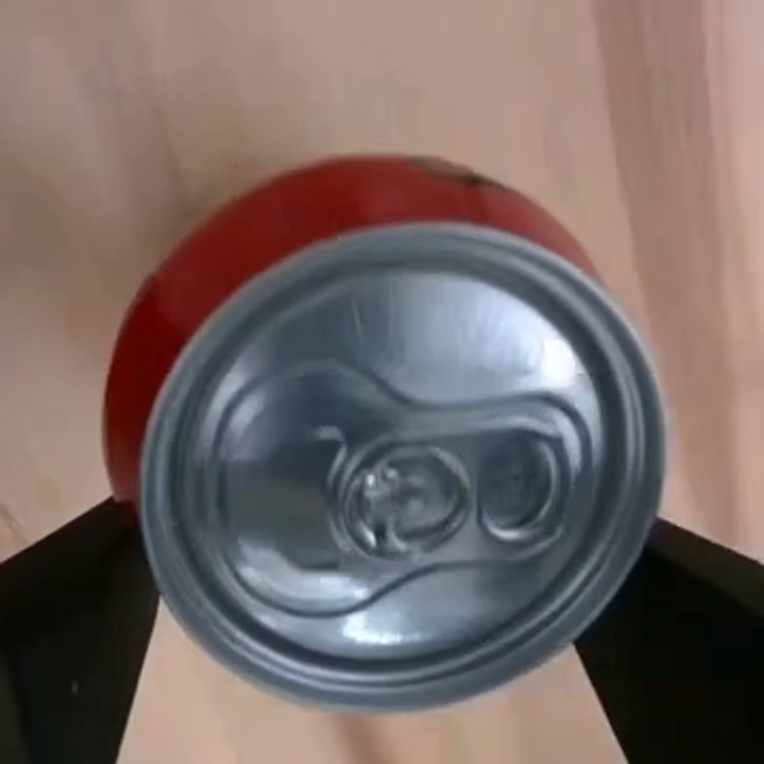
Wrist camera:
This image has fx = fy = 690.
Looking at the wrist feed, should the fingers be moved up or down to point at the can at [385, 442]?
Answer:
up
